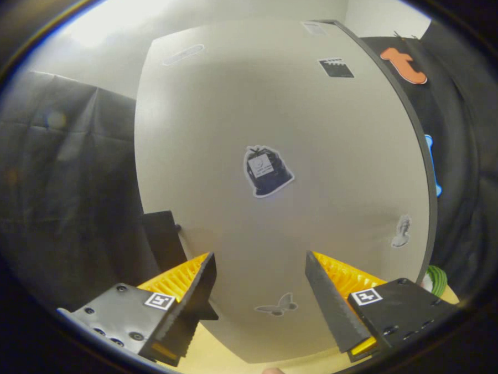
Side to side, the width of the dark bag-shaped sticker at <268, 173> is about 0.043 m.
The dark bag-shaped sticker at <268, 173> and the small sticker at <366, 296> sit about 0.156 m from each other.
The small sticker at <366, 296> is at a depth of 0.063 m.
Relative to the camera, the dark bag-shaped sticker at <268, 173> sits at a depth of 0.190 m.
